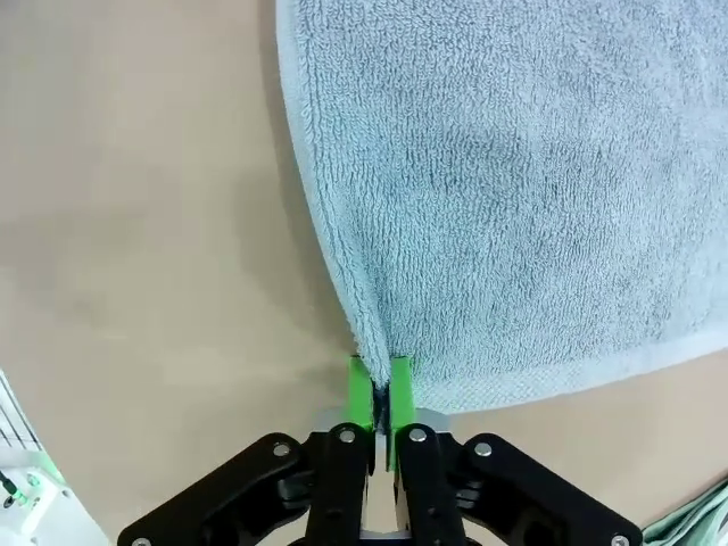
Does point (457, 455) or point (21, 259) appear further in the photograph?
point (21, 259)

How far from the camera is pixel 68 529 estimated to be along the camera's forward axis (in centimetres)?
30.5

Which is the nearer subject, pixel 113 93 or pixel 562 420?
pixel 113 93

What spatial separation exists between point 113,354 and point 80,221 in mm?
55

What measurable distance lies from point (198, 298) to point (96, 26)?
105mm

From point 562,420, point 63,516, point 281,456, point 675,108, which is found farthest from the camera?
point 63,516

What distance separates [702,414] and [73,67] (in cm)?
37.9

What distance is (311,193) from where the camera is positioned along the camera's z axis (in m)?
0.123

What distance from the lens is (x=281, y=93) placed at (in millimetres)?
115

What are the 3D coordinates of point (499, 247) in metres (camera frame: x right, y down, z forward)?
(0.044, -0.012, 0.131)

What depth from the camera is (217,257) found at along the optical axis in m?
0.133

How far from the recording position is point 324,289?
0.140m

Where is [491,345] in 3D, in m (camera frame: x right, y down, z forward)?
(0.047, 0.023, 0.146)

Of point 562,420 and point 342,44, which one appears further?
point 562,420

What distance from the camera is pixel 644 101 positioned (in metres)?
0.114

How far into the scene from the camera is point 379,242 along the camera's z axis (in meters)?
0.126

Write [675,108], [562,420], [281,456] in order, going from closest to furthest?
[281,456] → [675,108] → [562,420]

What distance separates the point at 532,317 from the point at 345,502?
98mm

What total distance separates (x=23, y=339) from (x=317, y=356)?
0.136m

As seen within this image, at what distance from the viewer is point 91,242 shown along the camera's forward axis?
0.412ft

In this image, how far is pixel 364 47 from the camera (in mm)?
107

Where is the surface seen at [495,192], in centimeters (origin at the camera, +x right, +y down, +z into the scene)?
(4.1, -2.9, 12.4)

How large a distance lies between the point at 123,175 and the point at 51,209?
36 mm
